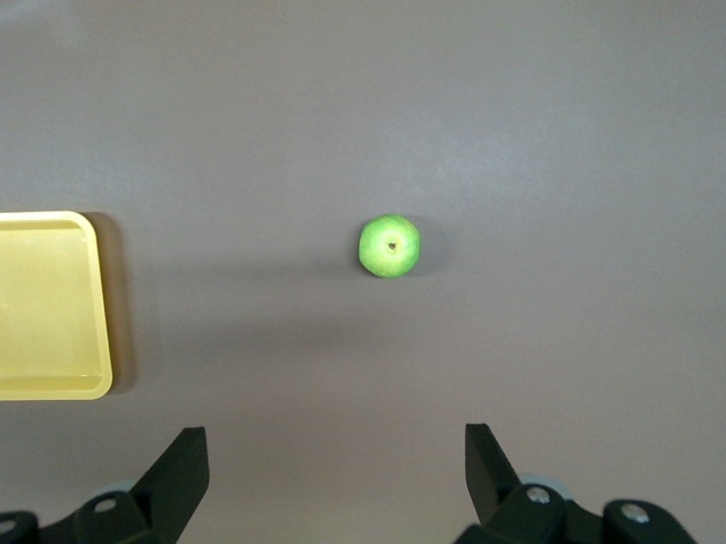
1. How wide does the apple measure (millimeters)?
The apple has a width of 71 mm.
